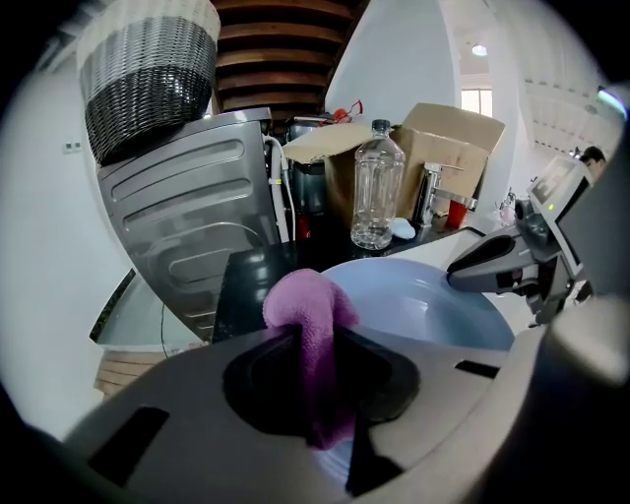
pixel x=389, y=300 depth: 181mm
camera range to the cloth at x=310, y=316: 87mm
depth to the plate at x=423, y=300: 171mm
